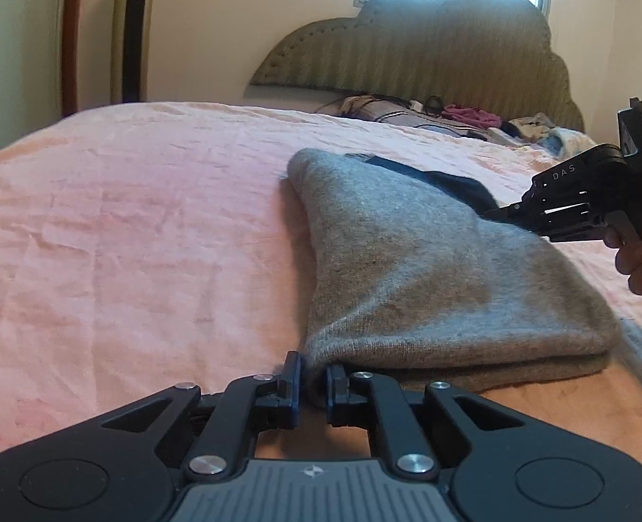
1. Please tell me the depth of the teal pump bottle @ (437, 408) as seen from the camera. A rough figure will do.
Not in view
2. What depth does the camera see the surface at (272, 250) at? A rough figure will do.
23 centimetres
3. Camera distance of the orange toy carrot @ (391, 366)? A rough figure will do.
Not in this picture
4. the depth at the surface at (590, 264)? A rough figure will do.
31 centimetres
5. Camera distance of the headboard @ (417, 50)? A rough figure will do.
127 centimetres
